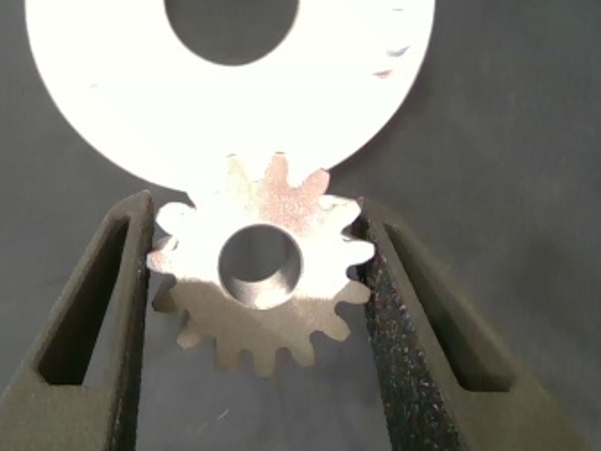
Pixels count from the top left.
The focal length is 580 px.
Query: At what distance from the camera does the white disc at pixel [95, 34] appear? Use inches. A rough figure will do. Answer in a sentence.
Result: Along the camera's viewing axis, the white disc at pixel [95, 34] is 7 in out.
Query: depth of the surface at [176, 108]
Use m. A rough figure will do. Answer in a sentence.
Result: The surface at [176, 108] sits 0.19 m from the camera.
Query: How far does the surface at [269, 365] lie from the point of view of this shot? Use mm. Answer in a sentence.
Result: Measured from the camera, the surface at [269, 365] is 108 mm away.
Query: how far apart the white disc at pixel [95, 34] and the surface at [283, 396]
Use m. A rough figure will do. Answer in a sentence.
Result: The straight-line distance between the white disc at pixel [95, 34] and the surface at [283, 396] is 0.14 m.
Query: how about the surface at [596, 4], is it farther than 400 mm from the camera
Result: No.
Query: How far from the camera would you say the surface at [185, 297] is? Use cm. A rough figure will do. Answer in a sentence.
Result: The range from the camera to the surface at [185, 297] is 10 cm.
